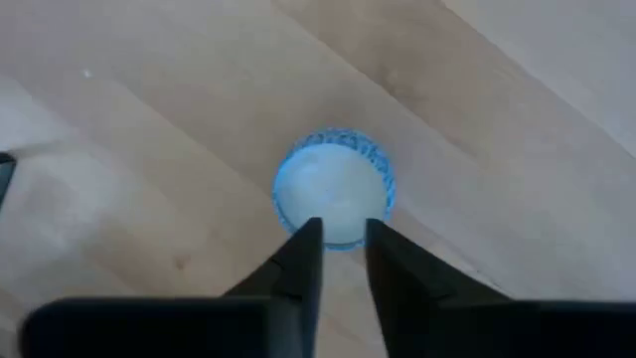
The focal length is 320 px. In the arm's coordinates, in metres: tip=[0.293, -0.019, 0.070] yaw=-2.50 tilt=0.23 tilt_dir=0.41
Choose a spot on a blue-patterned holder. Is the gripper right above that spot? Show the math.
Blue-patterned holder: at (345, 137)
Where the gripper would land: (362, 183)
Gap right in the image ≈ -0.010 m
Gap up in the image ≈ 0.022 m
Image right, in the arm's axes = (cos(yaw), sin(yaw)) = (cos(-2.50), sin(-2.50)) = (-0.801, -0.598)
Image up, in the arm's axes = (-sin(yaw), cos(yaw)) = (0.598, -0.801)
Move = gap right × image right + gap up × image up = -0.010 × (-0.801, -0.598) + 0.022 × (0.598, -0.801) = (0.021, -0.012) m
New position = tip + move = (0.293, -0.019) + (0.021, -0.012) = (0.314, -0.031) m
Length of the move = √(0.021² + (-0.012)²) = 0.024 m
Lined up (within 0.02 m)? 0.024 ≥ 0.02, so no
